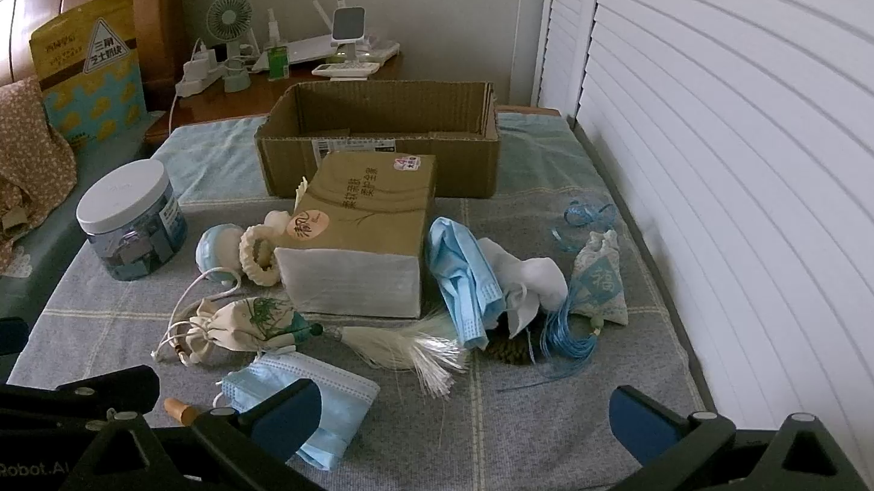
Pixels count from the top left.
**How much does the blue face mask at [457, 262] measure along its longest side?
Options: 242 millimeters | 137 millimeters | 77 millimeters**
77 millimeters

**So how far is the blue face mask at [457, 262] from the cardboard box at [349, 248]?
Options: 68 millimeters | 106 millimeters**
68 millimeters

